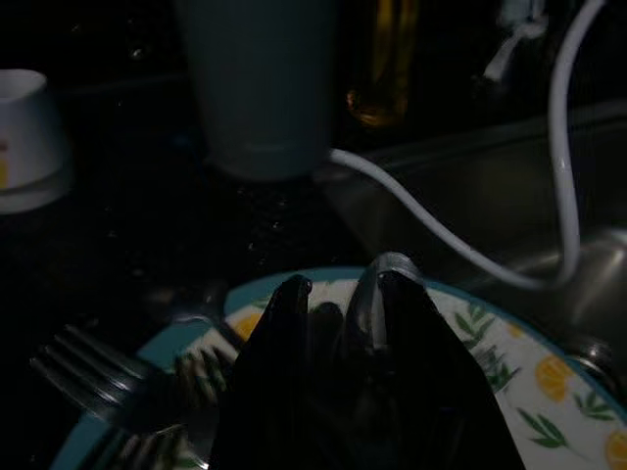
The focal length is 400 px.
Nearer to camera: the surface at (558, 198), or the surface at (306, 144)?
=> The surface at (558, 198)
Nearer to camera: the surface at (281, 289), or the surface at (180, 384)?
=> The surface at (281, 289)
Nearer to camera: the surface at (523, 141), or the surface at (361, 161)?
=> The surface at (361, 161)
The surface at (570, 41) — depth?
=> Approximately 281 mm
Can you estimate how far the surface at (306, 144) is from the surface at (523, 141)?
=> Approximately 274 mm
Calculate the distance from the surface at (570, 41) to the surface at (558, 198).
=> Approximately 115 mm
